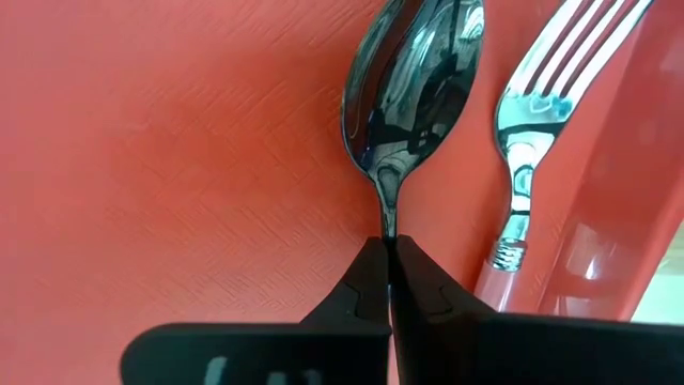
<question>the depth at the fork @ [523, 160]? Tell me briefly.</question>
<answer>It's roughly 10.7 cm from the lens.</answer>
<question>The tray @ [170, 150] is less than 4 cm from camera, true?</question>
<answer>No</answer>
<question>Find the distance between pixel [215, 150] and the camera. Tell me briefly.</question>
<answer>Roughly 9.4 cm.</answer>
